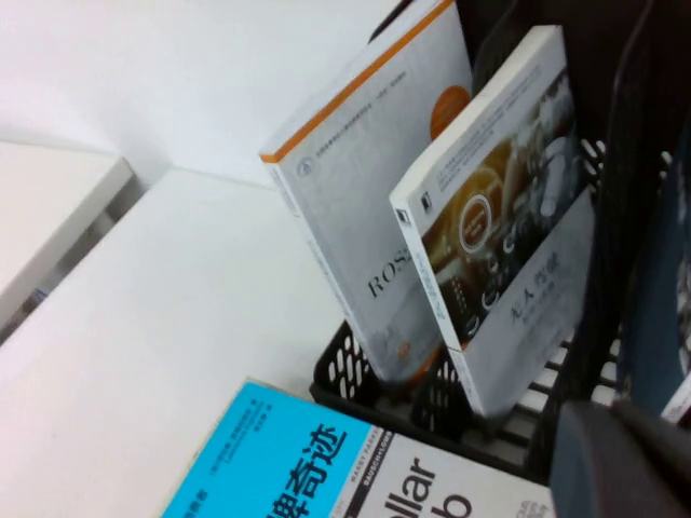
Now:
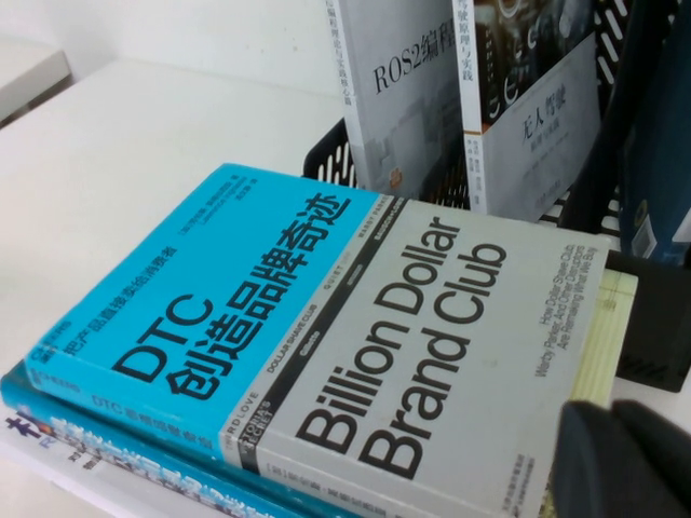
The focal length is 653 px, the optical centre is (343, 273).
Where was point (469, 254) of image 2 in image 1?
[440, 507]
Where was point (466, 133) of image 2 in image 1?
[450, 348]
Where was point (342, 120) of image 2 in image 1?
[345, 321]
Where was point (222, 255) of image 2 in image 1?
[242, 501]
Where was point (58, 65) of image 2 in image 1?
[122, 171]
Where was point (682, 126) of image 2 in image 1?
[656, 321]
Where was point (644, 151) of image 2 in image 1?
[635, 311]
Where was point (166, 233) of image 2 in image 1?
[200, 474]
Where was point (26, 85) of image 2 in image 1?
[97, 196]
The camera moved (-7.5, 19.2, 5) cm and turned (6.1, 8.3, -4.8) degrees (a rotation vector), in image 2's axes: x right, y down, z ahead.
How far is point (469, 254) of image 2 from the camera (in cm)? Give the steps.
In image 1: (440, 507)
Lens distortion: small
Corrected for the turn = (440, 507) rotated by (-6.1, -8.3, 4.8) degrees = (323, 590)
Shift in y = 590 - 254 = 336 px
Pixels from centre = 590 - 273 = 317 px
Depth = (focal length × move down - pixels from centre × move ahead) / shift = (653 × 19.2 - 317 × 5) / 336 = (12537.6 - 1585) / 336 = 10952.6 / 336 = 32.6 cm
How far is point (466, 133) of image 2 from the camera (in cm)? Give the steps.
In image 1: (450, 348)
Lens distortion: small
Corrected for the turn = (450, 348) rotated by (-6.1, -8.3, 4.8) degrees = (346, 423)
Shift in y = 423 - 133 = 290 px
Pixels from centre = 423 - 273 = 150 px
Depth = (focal length × move down - pixels from centre × move ahead) / shift = (653 × 19.2 - 150 × 5) / 290 = (12537.6 - 750) / 290 = 11787.6 / 290 = 40.6 cm
